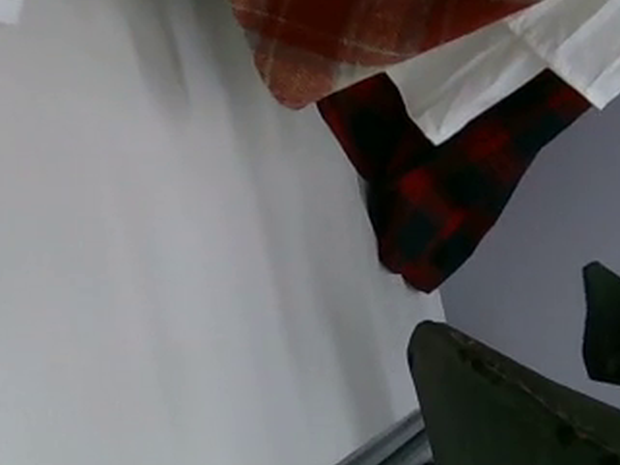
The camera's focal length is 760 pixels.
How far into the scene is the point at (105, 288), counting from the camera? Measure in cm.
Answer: 41.2 centimetres.
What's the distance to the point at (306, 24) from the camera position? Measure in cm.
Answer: 42.6 centimetres from the camera.
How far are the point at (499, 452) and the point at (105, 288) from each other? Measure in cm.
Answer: About 33.1 centimetres, straight-line.
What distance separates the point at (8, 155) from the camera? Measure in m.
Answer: 0.369 metres.
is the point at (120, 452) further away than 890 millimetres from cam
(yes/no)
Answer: no
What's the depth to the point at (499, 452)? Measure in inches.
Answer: Approximately 4.4 inches.
